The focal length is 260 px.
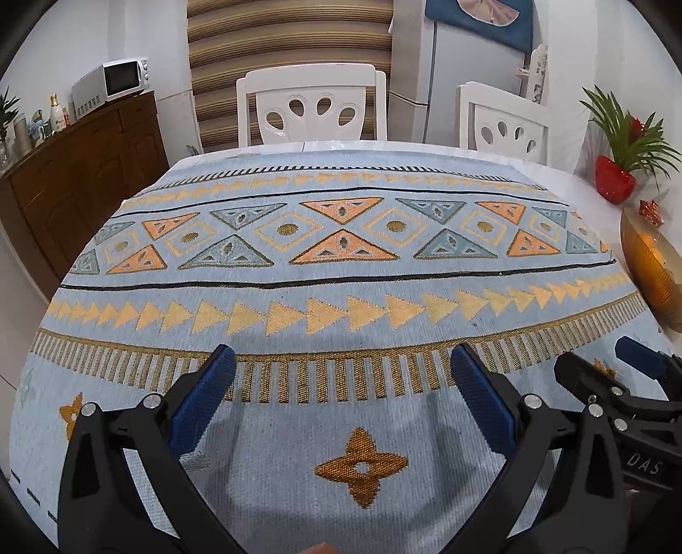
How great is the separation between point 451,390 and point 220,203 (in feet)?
0.920

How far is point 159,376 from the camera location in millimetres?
125

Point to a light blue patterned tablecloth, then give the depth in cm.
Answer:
(341, 272), 19.4 cm

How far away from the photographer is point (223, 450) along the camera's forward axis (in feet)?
0.331

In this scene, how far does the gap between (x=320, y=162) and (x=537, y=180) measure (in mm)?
438

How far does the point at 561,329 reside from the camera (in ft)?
0.501

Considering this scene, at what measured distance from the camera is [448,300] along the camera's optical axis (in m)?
0.177

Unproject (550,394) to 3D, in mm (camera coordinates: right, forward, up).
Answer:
(137, 116, -80)

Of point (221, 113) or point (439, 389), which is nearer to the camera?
point (439, 389)

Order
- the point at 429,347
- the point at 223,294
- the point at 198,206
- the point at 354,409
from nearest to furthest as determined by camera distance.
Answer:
1. the point at 354,409
2. the point at 429,347
3. the point at 223,294
4. the point at 198,206

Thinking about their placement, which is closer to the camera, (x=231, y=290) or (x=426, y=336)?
(x=426, y=336)

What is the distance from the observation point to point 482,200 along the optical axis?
0.905ft

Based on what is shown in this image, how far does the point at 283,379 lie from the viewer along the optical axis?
0.134m

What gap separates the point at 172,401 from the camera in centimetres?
6.5

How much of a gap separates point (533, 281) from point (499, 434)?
18.4 centimetres

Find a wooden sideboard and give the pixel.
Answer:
[85,170]

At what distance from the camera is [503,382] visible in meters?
0.075

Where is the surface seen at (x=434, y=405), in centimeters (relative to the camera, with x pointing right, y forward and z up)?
(5.1, 12.3, -7.2)

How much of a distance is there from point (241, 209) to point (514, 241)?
286mm
